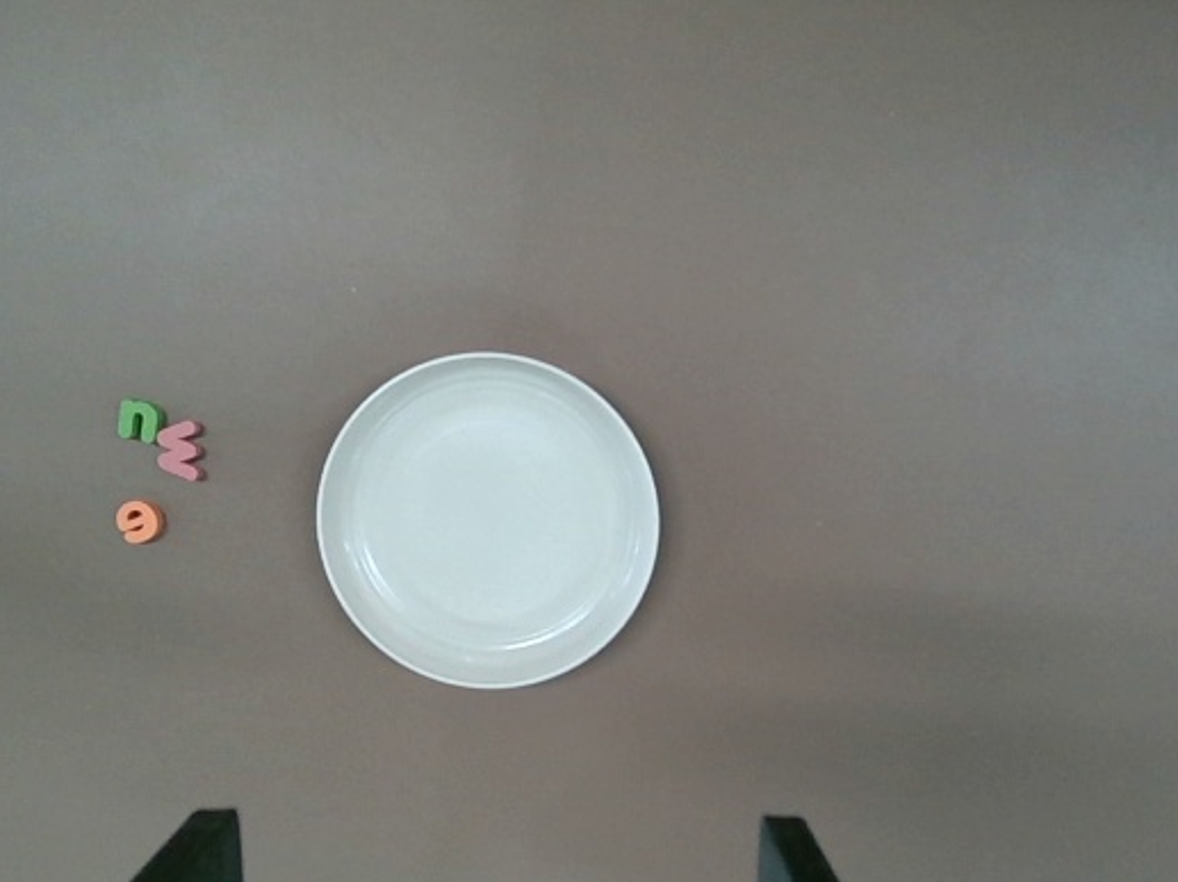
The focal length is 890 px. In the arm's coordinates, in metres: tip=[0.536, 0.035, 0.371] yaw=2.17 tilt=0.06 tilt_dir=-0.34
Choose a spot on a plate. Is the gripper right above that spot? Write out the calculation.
Plate: at (486, 493)
Going straight down, the gripper lands at: (572, 520)
Error right in the picture: about -0.051 m
Error up in the picture: about 0.017 m
Picture right, in the arm's axes = (cos(yaw), sin(yaw)) = (cos(2.17), sin(2.17)) = (-0.564, 0.826)
Picture up, in the arm's axes = (-sin(yaw), cos(yaw)) = (-0.826, -0.564)
Move = error right * picture right + error up * picture up = -0.051 * (-0.564, 0.826) + 0.017 * (-0.826, -0.564) = (0.015, -0.052) m
Goal = tip + move = (0.536, 0.035) + (0.015, -0.052) = (0.551, -0.017) m
Length of the move = sqrt(0.015^2 + (-0.052)^2) = 0.054 m
Lined up (within 0.02 m)? 0.054 >= 0.02, so no
